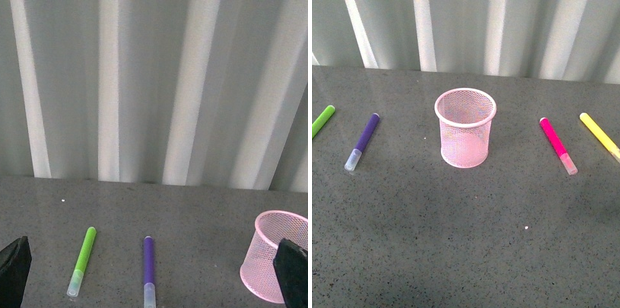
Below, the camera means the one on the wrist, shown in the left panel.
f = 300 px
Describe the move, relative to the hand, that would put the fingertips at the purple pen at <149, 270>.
Reaching the purple pen at <149, 270> means the fingers travel 0.032 meters to the right, 0.264 meters down and 0.250 meters forward.

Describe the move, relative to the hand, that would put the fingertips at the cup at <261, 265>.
Reaching the cup at <261, 265> means the fingers travel 0.177 meters to the right, 0.223 meters down and 0.220 meters forward.

